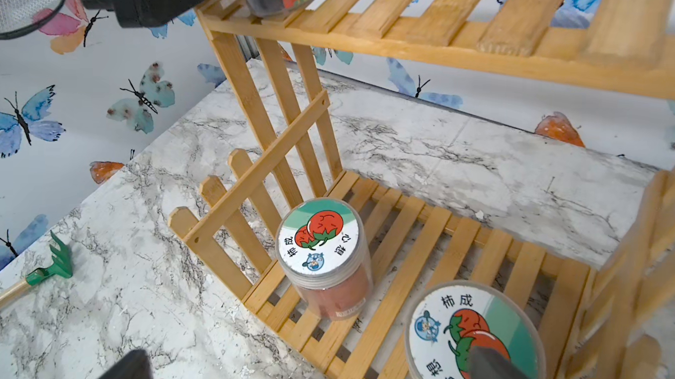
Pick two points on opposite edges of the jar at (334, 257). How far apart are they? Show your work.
Physical size ~ 7.8 cm
Opposite edges: (281, 266), (369, 252)
Apparent size = sqrt((369 - 281)**2 + (266 - 252)**2) = 89 px
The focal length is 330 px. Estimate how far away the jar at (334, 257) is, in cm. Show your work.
Distance = focal length * physical size / apparent size = 330 * 7.8 / 89 = 28.9 cm
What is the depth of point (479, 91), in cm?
48.0
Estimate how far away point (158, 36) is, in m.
0.68
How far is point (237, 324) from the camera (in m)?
0.39
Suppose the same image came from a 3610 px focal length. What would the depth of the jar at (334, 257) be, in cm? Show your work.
Distance = focal length * physical size / apparent size = 3610 * 7.8 / 89 = 316.4 cm
